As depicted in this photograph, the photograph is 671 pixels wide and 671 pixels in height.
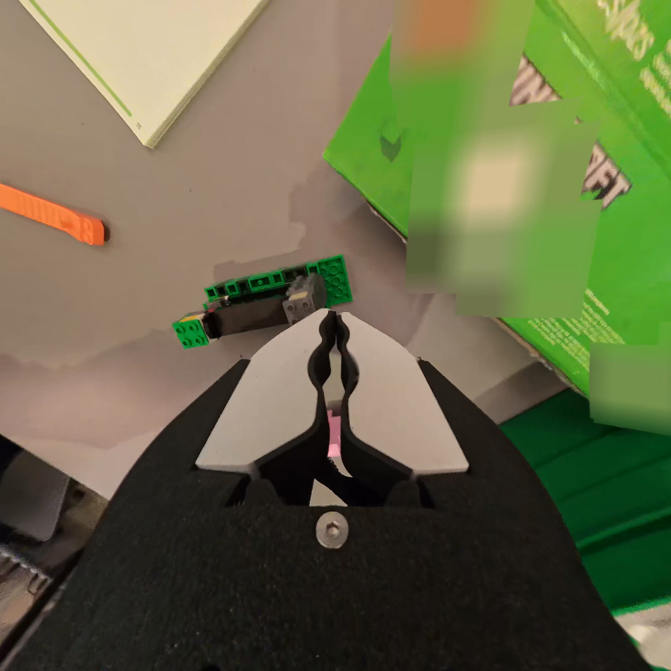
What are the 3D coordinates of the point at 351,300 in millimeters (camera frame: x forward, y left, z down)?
(198, -11, -25)

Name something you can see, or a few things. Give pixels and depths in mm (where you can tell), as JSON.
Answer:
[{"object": "instruction booklet", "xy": [145, 54], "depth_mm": 152}, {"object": "table", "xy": [181, 181], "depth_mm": 179}, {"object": "green plate", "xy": [190, 332], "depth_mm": 159}, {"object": "green box", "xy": [508, 181]}, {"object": "grey brick", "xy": [299, 305], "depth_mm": 148}, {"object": "orange brick separator", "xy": [54, 216], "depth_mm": 186}]

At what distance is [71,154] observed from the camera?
17.6 centimetres

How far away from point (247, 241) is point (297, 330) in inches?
4.42

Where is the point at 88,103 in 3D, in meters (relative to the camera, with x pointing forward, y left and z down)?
(0.164, 0.144, -0.135)

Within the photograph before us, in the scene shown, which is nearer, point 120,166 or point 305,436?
point 305,436

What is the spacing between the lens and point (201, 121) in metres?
0.17

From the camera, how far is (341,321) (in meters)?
0.12

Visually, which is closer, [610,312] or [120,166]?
[610,312]

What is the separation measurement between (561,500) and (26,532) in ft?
2.35

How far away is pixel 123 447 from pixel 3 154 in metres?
0.25

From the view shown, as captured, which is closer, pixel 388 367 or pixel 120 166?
pixel 388 367

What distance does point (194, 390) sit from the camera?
0.25m

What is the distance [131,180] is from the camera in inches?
7.10

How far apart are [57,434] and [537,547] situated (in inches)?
15.58

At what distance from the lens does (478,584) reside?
4.3 centimetres

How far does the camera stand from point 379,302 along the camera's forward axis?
20.5 cm

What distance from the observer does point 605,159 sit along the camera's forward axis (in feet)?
0.32
